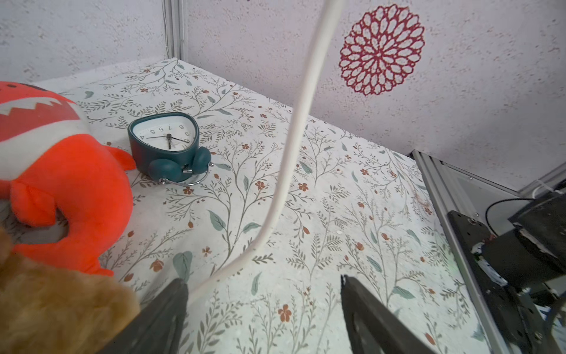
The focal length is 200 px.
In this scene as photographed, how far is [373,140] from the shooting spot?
56.2 cm

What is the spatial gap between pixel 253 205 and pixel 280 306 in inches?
4.69

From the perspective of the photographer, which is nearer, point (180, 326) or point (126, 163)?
point (180, 326)

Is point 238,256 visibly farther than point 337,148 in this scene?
No

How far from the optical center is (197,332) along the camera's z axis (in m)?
0.169

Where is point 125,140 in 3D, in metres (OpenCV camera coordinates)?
(-0.214, -0.048, 0.295)

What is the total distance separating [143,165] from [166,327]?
0.742 feet

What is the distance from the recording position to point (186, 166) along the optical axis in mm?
263

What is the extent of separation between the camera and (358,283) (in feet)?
0.299

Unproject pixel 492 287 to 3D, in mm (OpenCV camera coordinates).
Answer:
(311, 146, 276)

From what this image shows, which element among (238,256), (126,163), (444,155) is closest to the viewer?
(238,256)

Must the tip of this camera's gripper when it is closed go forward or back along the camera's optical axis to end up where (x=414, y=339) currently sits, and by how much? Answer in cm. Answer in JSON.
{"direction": "back", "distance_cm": 3.4}

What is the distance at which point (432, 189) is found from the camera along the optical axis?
426mm

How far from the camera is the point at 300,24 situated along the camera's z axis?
47.5 cm

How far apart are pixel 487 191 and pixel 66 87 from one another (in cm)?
91.1

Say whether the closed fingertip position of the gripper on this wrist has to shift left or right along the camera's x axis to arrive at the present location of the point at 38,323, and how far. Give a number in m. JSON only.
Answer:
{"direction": "left", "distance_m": 0.126}

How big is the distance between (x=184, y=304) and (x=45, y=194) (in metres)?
0.175

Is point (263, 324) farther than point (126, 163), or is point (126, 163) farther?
point (126, 163)

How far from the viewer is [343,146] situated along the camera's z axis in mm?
456

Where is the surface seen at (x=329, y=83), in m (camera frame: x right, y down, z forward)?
(0.157, -0.226, 0.523)

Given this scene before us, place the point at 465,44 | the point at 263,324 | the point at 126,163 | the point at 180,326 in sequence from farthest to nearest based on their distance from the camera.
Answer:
the point at 465,44
the point at 126,163
the point at 263,324
the point at 180,326

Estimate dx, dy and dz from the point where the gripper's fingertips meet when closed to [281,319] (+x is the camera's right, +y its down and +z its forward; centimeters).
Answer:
(1.2, 8.0, 9.7)

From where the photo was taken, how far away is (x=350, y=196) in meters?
0.343

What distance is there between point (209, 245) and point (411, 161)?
1.691ft

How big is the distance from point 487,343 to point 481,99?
44.9 centimetres

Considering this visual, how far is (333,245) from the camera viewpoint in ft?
0.873

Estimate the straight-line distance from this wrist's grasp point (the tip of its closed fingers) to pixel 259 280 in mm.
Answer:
129
